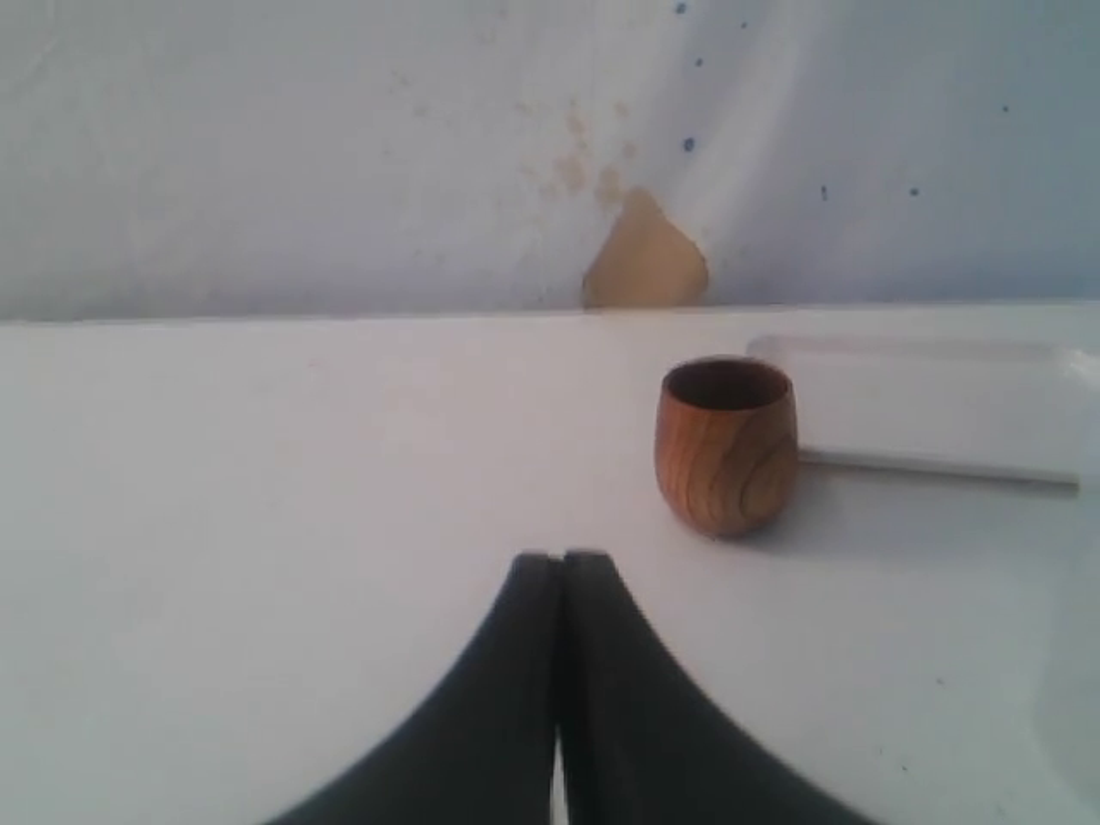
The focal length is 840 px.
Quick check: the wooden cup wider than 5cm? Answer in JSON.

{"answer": true}

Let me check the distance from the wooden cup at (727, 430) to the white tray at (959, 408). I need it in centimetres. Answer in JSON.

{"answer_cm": 22.3}

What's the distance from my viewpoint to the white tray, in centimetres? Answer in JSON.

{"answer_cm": 53.4}

